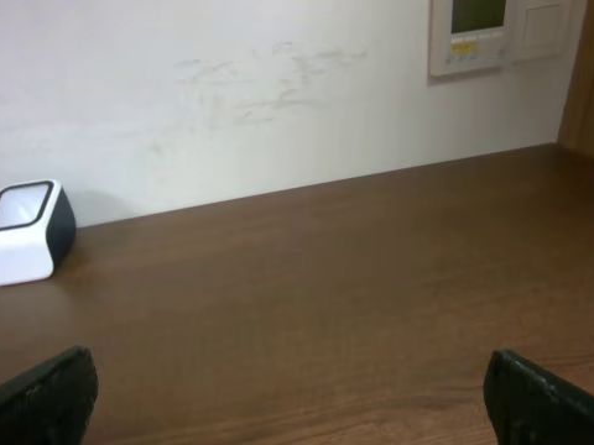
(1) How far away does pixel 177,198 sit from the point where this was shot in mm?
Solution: 614
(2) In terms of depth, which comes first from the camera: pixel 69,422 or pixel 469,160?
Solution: pixel 69,422
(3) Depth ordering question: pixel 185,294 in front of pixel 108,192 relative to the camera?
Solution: yes
